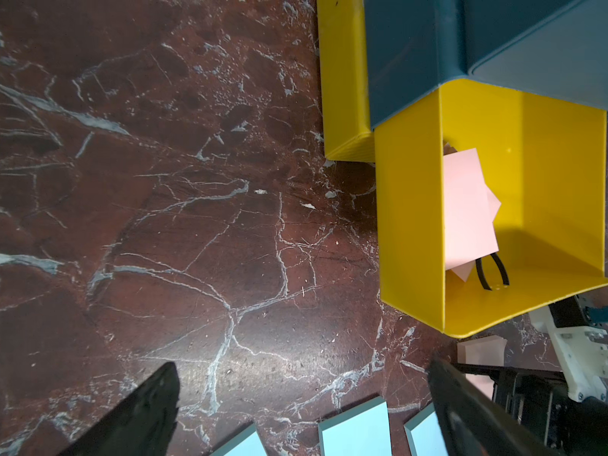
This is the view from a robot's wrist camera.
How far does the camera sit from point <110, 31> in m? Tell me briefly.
Close to 0.198 metres.
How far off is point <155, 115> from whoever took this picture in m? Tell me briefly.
Depth: 0.208 metres.
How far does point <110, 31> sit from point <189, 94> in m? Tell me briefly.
They're about 0.067 metres apart.
